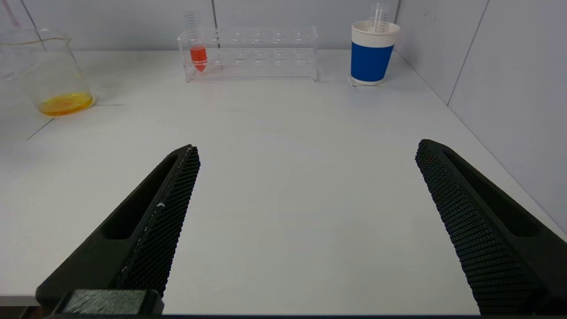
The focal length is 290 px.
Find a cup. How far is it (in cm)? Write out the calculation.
Position in the image: (373, 43)
Opposite edges: (374, 85), (375, 32)
Span in pixels = √((375 - 374)² + (85 - 32)²) = 53 px
Actual span ≈ 8.7 cm
Depth = focal length × actual span / span in pixels = 290 × 8.7 / 53 = 47.6 cm
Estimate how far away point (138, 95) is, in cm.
47.8
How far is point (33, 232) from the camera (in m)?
0.261
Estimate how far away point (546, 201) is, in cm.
28.0
